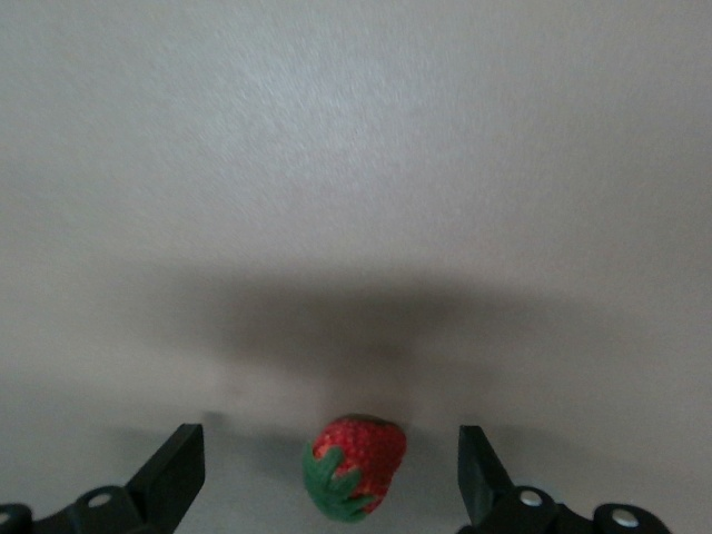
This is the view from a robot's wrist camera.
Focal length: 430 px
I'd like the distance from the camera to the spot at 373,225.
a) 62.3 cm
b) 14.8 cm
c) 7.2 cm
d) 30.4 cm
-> b) 14.8 cm
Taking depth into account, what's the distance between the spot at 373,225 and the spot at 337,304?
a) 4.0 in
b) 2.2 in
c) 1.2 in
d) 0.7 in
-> c) 1.2 in
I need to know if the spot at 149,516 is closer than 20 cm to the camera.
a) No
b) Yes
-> b) Yes
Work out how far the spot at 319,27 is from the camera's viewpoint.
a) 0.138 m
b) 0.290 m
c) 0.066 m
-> a) 0.138 m
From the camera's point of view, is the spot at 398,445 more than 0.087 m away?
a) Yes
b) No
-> a) Yes
